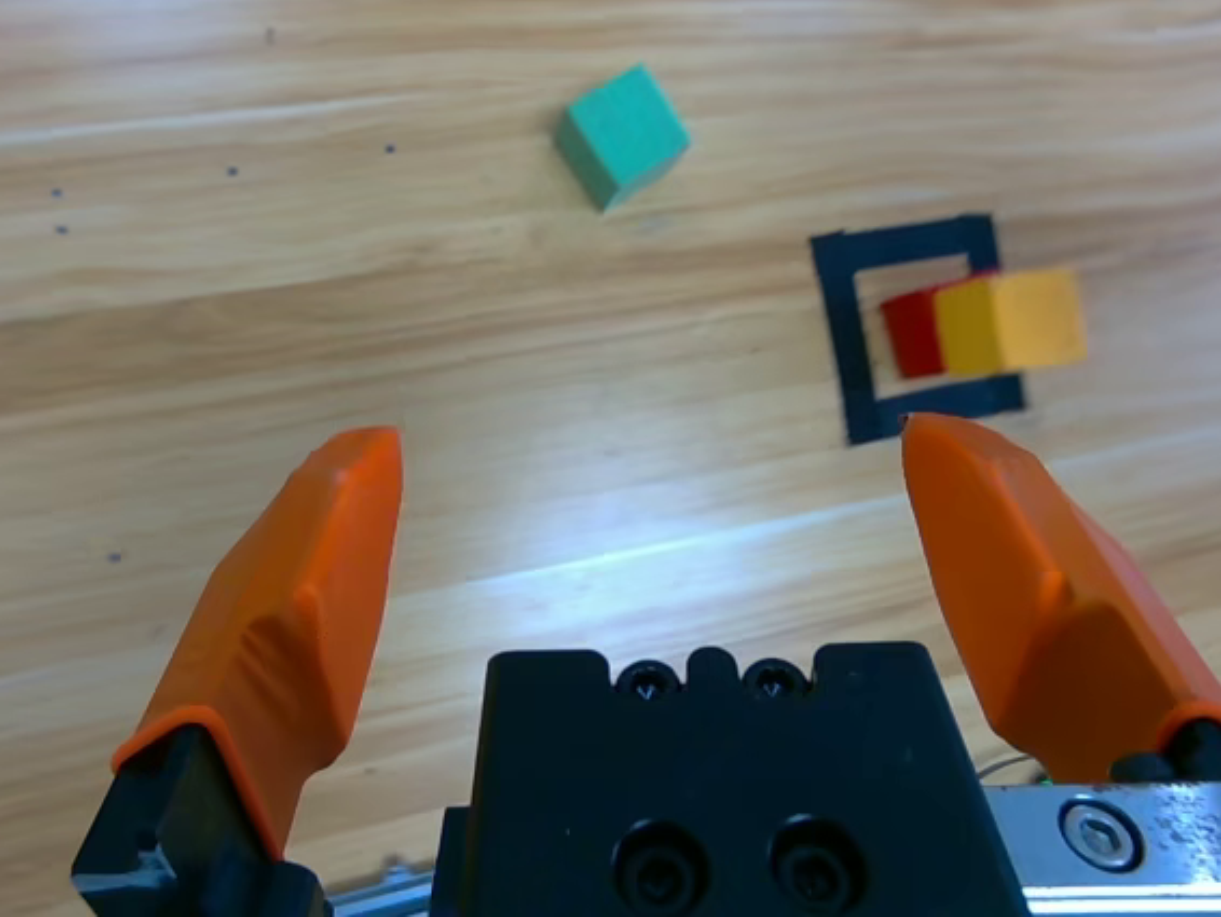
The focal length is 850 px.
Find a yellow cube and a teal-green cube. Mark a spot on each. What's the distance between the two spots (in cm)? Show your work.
Yellow cube: pixel (1004, 322), depth ≈ 33.9 cm
Teal-green cube: pixel (620, 134), depth ≈ 35.4 cm
Difference in the image plane ≈ 17.3 cm
Depth difference = 35.4 - 33.9 = 1.5 cm
Distance = sqrt(difference in the image plane^2 + depth difference^2) = sqrt(17.3^2 + 1.5^2) = 17.4 cm
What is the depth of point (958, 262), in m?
0.426
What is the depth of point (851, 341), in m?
0.412
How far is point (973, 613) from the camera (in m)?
0.113
